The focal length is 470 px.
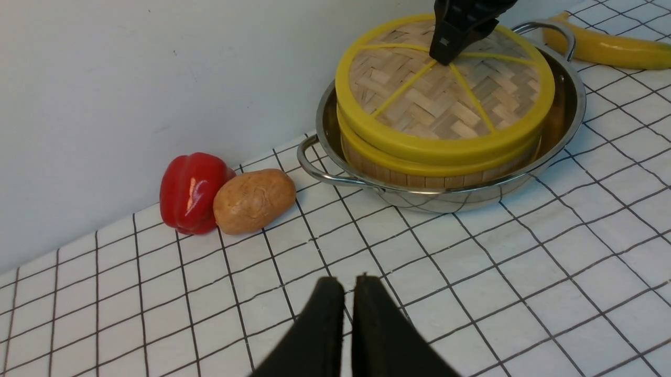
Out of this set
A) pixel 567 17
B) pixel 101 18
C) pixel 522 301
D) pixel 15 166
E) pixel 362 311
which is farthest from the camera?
pixel 567 17

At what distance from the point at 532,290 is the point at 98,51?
0.465 meters

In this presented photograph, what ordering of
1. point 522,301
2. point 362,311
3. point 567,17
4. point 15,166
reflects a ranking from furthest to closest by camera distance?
point 567,17 → point 15,166 → point 522,301 → point 362,311

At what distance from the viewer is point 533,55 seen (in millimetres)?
486

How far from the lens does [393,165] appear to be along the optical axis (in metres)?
0.446

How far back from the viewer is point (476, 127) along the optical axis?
17.15 inches

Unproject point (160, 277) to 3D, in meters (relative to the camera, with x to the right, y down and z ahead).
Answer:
(-0.188, 0.089, 0.505)

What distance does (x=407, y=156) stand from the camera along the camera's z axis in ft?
1.423

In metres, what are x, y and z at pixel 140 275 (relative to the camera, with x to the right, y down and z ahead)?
(-0.213, 0.087, 0.513)

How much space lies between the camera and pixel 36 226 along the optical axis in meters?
0.551

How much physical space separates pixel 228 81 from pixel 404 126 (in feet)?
0.727

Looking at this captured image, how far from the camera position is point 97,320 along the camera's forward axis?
48.4 cm

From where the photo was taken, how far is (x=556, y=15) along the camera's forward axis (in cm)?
68.8

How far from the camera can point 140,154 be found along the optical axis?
0.551m

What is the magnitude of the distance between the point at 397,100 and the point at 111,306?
0.360 metres

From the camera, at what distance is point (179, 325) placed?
1.510ft

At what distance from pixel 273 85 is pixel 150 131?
0.151 meters

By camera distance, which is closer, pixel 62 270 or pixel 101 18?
pixel 101 18

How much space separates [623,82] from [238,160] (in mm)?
481

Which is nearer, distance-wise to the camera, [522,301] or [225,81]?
[522,301]

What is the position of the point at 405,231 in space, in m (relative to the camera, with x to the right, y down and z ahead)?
(0.069, 0.038, 0.482)

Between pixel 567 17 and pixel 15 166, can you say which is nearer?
pixel 15 166

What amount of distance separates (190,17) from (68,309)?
1.088 ft
